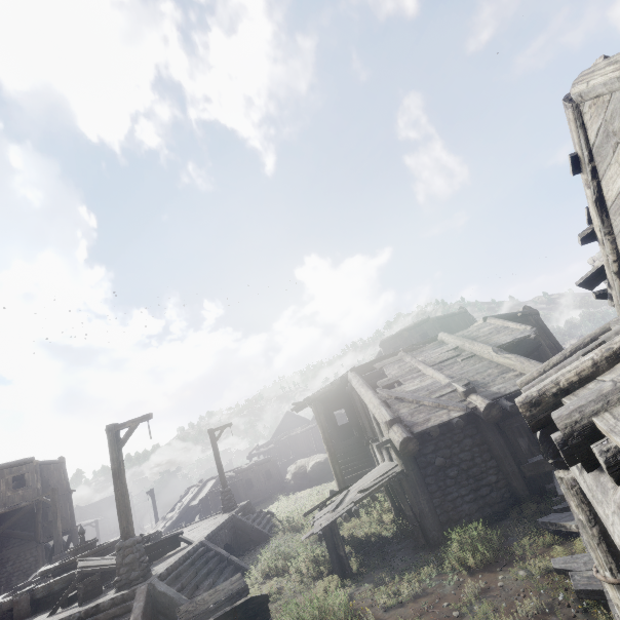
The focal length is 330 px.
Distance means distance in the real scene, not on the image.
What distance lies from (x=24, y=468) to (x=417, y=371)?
29377 mm

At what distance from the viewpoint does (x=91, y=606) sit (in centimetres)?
861

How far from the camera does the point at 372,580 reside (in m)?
7.89

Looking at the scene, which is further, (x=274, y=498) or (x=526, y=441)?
(x=274, y=498)

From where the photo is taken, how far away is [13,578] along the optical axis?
2230 cm

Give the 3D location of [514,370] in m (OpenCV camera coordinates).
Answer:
(6.64, 1.97, 10.66)

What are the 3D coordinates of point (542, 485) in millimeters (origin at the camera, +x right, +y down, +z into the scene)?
(6479, 4899, 9112)

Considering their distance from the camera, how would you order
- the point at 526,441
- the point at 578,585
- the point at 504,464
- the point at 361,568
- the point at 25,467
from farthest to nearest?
the point at 25,467 → the point at 526,441 → the point at 504,464 → the point at 361,568 → the point at 578,585

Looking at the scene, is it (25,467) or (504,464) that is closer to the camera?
(504,464)

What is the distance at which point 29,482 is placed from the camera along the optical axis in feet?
78.1

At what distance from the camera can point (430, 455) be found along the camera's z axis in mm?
9488

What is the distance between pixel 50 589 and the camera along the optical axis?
11.3 m

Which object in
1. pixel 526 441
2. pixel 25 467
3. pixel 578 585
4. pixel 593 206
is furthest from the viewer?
pixel 25 467

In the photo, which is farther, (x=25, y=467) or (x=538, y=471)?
(x=25, y=467)

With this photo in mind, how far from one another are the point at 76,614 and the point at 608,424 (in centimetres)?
1274

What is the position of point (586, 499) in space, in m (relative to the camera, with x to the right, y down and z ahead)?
(3.07, 2.11, 3.63)

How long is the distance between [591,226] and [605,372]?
149 inches

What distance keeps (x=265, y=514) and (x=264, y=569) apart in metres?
8.59

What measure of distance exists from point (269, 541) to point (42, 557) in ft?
68.9

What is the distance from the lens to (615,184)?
4.91 metres

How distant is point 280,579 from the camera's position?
33.1 feet

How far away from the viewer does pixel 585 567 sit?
16.5ft

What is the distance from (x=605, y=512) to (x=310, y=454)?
1617 inches
